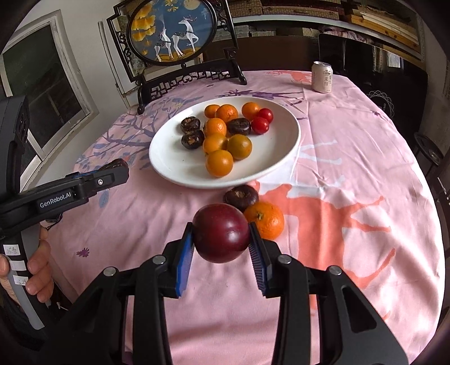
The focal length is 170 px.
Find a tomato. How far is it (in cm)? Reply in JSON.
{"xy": [260, 124], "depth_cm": 27.2}
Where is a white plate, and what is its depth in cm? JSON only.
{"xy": [180, 165], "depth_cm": 27.1}
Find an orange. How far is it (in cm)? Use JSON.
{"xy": [267, 217], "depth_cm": 15.7}
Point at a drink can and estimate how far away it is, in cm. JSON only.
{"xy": [322, 71], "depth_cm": 34.3}
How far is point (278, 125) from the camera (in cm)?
28.4
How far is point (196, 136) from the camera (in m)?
0.281
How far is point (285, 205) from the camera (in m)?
0.198
